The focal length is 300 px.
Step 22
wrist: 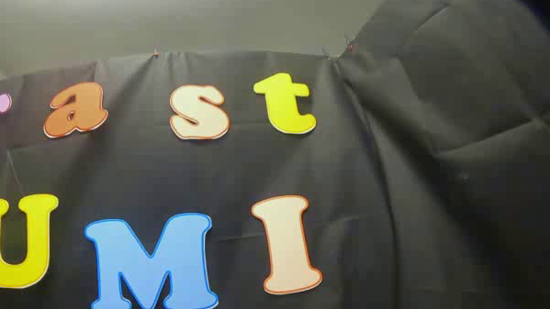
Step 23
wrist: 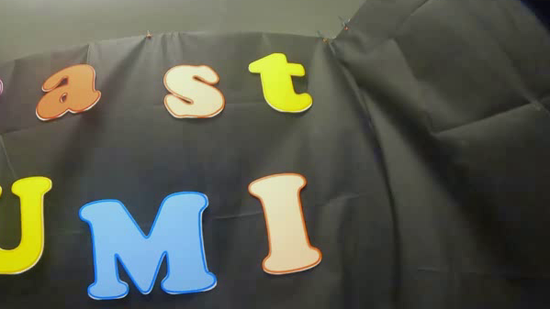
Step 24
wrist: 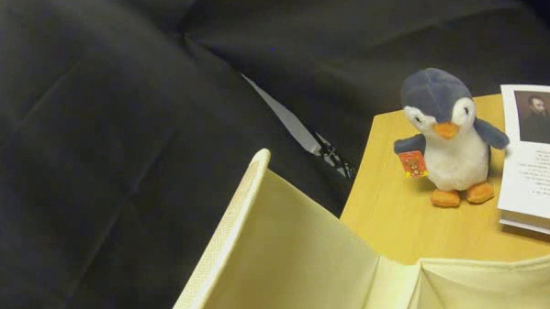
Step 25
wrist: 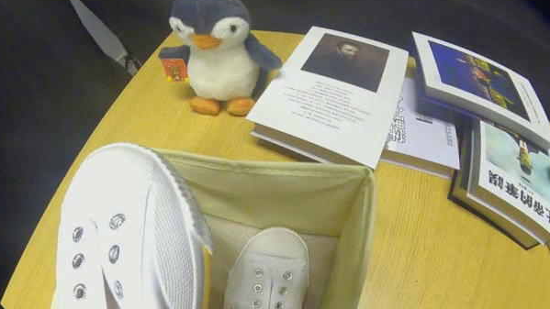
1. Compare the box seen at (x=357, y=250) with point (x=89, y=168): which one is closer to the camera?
Point (x=89, y=168).
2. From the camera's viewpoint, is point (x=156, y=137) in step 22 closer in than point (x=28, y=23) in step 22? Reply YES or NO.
YES.
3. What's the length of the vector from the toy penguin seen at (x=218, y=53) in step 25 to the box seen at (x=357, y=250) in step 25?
Around 0.335 m.
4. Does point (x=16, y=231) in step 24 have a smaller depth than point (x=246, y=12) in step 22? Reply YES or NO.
YES.
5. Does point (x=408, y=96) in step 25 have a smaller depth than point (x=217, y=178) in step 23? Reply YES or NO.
YES.
